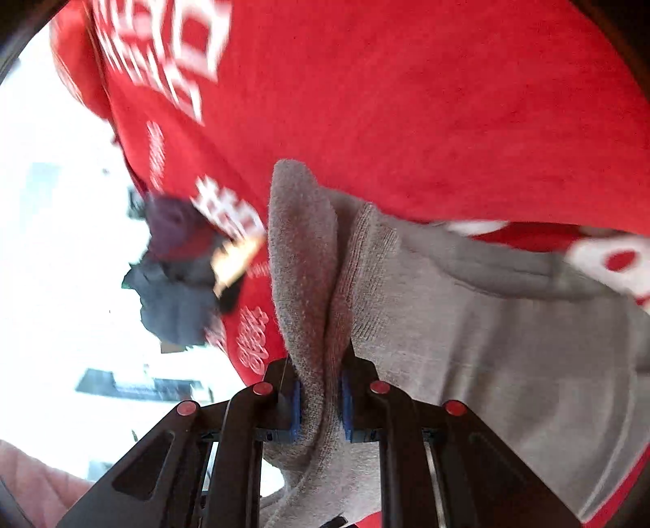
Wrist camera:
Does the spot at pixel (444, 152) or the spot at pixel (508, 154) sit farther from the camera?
the spot at pixel (444, 152)
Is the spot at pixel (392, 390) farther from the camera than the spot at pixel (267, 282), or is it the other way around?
the spot at pixel (267, 282)
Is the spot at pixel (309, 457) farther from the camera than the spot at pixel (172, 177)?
no
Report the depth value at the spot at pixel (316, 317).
106 mm
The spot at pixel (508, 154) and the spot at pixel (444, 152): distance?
52 mm
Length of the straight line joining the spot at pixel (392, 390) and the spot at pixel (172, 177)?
735 mm
